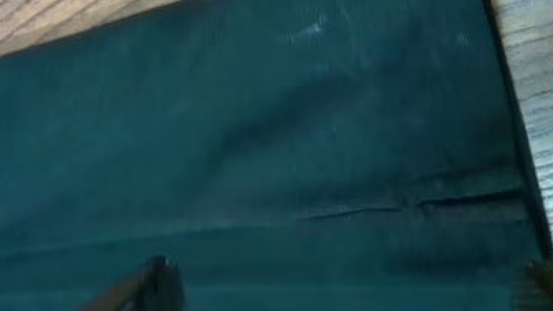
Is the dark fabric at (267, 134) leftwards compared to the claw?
yes

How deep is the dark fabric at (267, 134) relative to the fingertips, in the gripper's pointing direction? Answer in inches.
4.8

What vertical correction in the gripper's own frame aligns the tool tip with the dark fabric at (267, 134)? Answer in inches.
1.5 down

